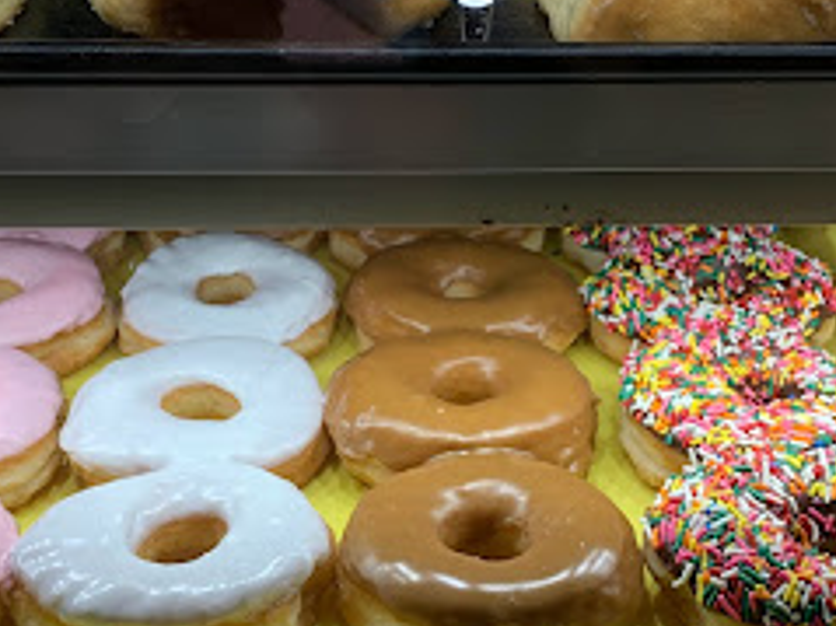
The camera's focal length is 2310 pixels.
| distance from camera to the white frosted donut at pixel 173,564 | 29.7 in |
